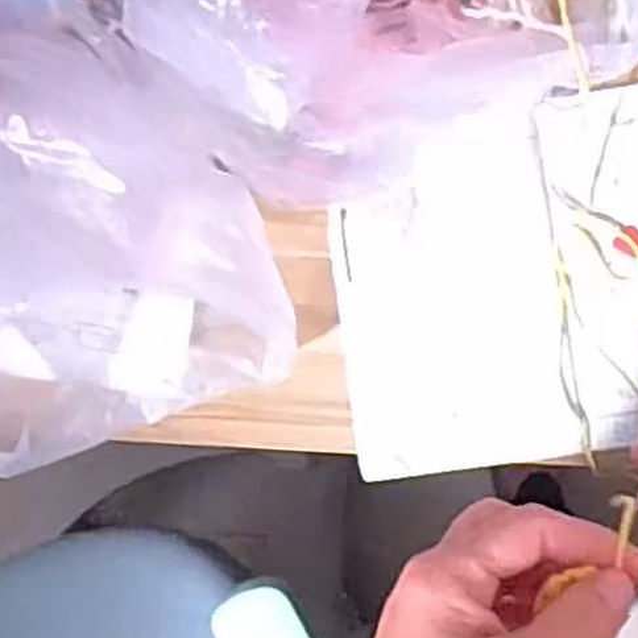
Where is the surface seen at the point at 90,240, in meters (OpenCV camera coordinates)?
(-0.108, -0.037, 0.511)

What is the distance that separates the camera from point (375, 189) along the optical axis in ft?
1.97

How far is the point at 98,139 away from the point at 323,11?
0.12 m

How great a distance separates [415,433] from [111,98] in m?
0.25

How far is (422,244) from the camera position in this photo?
59.3 centimetres

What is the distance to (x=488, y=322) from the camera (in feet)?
1.91

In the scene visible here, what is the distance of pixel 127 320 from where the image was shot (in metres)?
0.64

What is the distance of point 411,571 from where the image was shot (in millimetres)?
323

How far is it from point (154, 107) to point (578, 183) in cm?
23.7

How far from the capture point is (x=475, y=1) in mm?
533

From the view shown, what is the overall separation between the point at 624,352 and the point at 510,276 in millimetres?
82

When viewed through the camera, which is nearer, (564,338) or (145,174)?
(145,174)

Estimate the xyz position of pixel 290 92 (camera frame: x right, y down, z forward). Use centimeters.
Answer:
(-1.0, -10.1, 45.7)

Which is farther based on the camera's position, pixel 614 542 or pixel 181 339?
pixel 181 339

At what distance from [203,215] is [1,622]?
59.1 cm

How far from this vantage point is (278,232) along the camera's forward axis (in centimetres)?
63.7

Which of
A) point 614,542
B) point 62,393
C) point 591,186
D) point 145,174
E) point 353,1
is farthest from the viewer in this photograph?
point 62,393

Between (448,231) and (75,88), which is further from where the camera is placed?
(448,231)

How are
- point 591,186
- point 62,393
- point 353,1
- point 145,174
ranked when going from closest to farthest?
point 353,1 < point 145,174 < point 591,186 < point 62,393

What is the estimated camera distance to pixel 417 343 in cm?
59.4

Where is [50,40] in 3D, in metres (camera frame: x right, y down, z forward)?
(-0.138, -0.147, 0.569)

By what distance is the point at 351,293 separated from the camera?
0.61m
